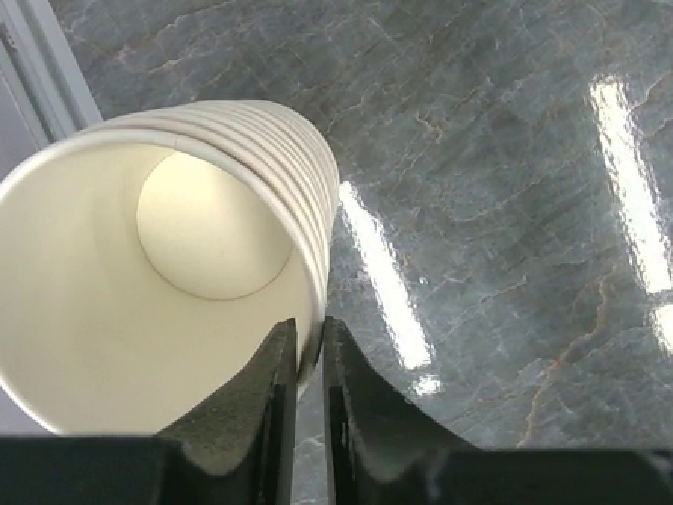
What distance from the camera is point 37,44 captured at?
0.393m

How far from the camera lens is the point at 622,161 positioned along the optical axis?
383 millimetres

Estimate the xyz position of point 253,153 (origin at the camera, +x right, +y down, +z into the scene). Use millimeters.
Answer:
(-21, -25, 152)

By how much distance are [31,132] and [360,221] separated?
246 millimetres

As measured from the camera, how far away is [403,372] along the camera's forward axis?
43.2cm

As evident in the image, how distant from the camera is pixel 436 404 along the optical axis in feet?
1.436

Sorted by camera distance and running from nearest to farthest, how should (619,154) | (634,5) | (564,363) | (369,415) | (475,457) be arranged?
(475,457), (369,415), (634,5), (619,154), (564,363)

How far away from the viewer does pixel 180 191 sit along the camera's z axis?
215mm

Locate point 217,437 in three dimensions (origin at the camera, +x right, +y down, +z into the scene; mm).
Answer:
(-15, 24, 76)

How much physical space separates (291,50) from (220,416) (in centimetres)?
33.1

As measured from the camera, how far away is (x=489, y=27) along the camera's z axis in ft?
1.203

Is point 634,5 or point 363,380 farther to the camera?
point 634,5

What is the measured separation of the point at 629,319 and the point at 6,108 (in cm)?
45.7

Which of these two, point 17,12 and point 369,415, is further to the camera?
point 17,12

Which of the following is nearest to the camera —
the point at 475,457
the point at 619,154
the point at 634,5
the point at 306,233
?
the point at 475,457

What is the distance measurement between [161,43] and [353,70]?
12.6 cm

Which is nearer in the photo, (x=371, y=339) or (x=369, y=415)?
(x=369, y=415)

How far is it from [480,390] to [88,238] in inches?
12.78

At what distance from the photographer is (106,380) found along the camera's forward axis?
180 mm

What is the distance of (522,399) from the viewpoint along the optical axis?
0.432m

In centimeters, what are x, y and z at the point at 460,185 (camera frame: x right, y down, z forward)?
(8.1, -4.4, 39.4)

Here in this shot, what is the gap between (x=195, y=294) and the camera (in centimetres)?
22.6

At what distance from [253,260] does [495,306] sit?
0.783 ft
